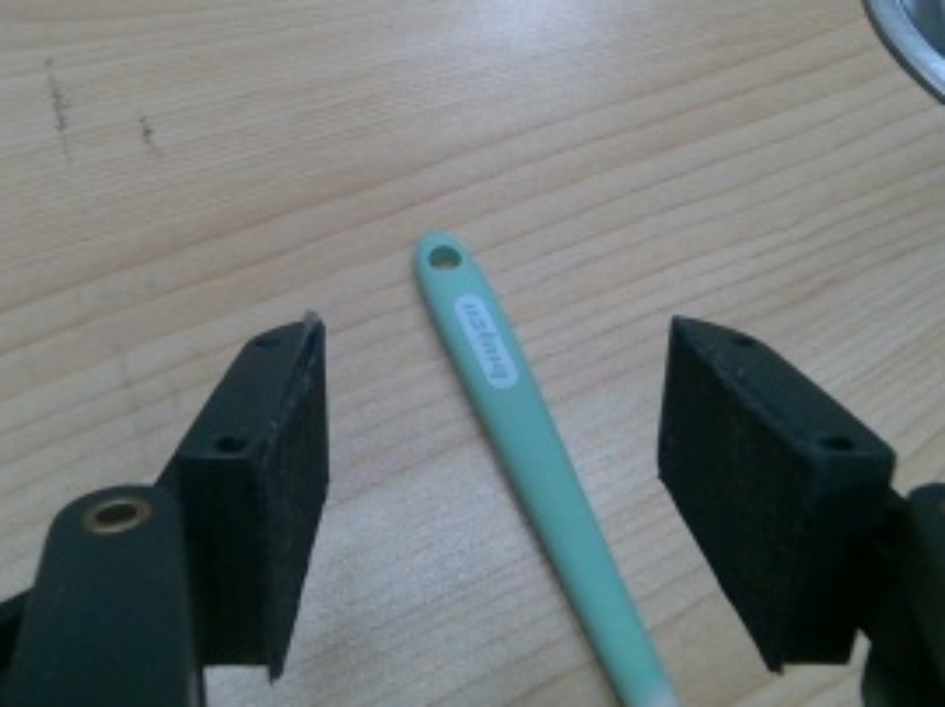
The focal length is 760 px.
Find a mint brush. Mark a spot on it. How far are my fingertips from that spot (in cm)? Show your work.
Where the fingertips would meet: at (486, 380), depth ≈ 11.2 cm
Mint brush: at (533, 442), depth ≈ 15.5 cm
Forward = object depth - fingertip depth = 15.5 - 11.2 = 4.3 cm
Right of the fingertips ≈ 1.4 cm
Down from the fingertips ≈ 1.5 cm
Distance = sqrt(forward^2 + right^2 + down^2) = sqrt(4.3^2 + 1.4^2 + 1.5^2) = 4.8 cm
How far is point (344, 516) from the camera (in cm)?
15.2
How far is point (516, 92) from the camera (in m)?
0.215
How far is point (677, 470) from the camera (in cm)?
9.9
